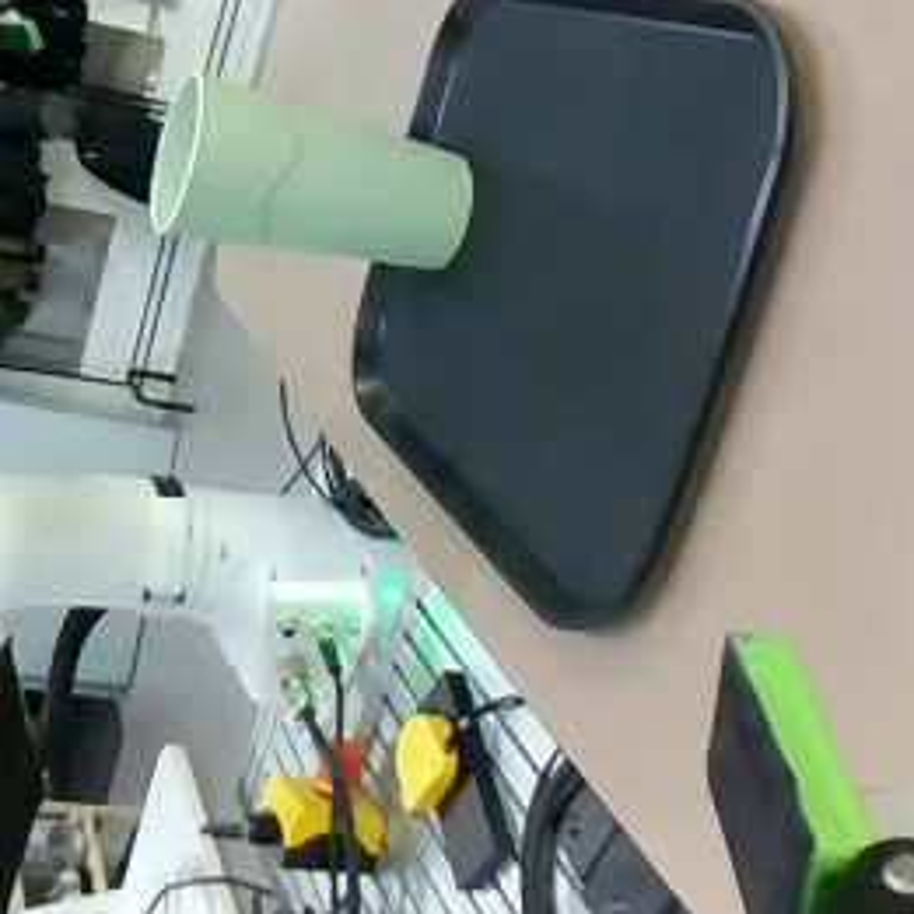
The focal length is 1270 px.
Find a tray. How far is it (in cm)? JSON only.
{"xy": [548, 379], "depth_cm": 57.3}
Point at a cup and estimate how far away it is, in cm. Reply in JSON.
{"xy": [250, 169], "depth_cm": 61.9}
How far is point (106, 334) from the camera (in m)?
4.455
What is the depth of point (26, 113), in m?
3.945
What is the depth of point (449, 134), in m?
0.718
